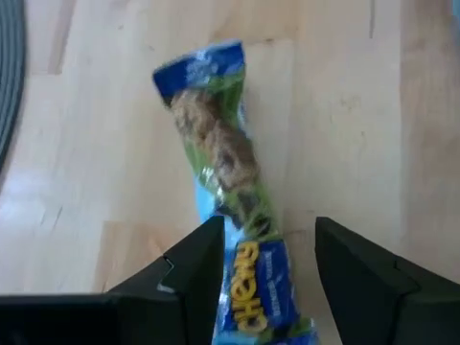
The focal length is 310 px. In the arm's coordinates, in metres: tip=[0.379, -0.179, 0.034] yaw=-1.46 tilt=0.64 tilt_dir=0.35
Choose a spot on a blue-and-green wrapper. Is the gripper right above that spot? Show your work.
Blue-and-green wrapper: pixel (218, 164)
Where the gripper would land: (272, 231)
Gap right in the picture ≈ -0.020 m
Gap up in the picture ≈ 0.026 m
Picture right, in the arm's axes = (cos(yaw), sin(yaw)) = (cos(-1.46), sin(-1.46)) = (0.111, -0.994)
Picture up, in the arm's axes = (-sin(yaw), cos(yaw)) = (0.994, 0.111)
Move = gap right * picture right + gap up * picture up = -0.020 * (0.111, -0.994) + 0.026 * (0.994, 0.111) = (0.024, 0.023) m
New position = tip + move = (0.379, -0.179) + (0.024, 0.023) = (0.403, -0.156) m
Length of the move = sqrt(0.024^2 + 0.023^2) = 0.033 m
Lined up (within 0.02 m)? 0.033 >= 0.02, so no
